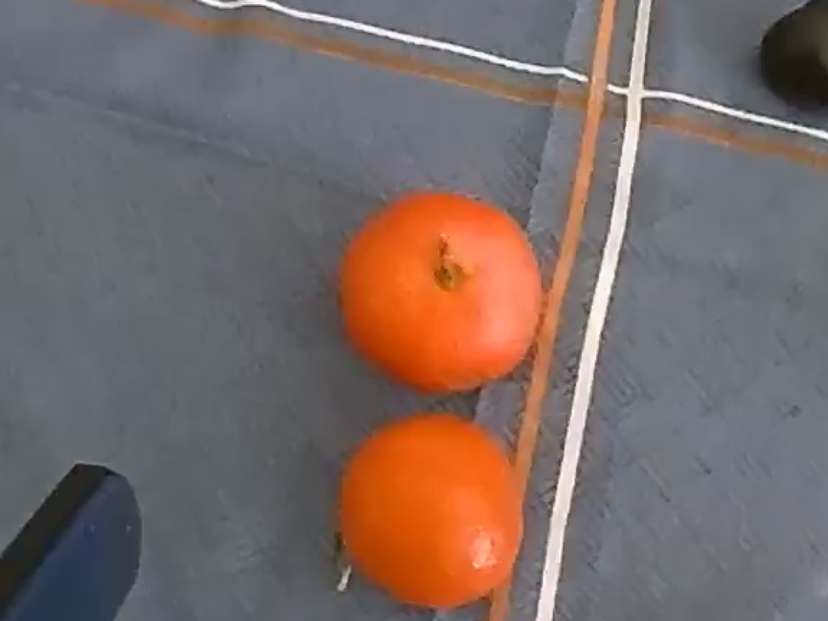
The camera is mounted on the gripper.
[request] Calculate the distance from the small orange located at <431, 509> to the bigger orange located at <439, 281>.
[reply] 4.2 centimetres.
[request] Any idea how wide the small orange located at <431, 509> is?
[reply] 3.3 centimetres.
[request] Determine whether the bigger orange located at <439, 281> is narrower than 2 centimetres. Return a boolean.
[reply] False
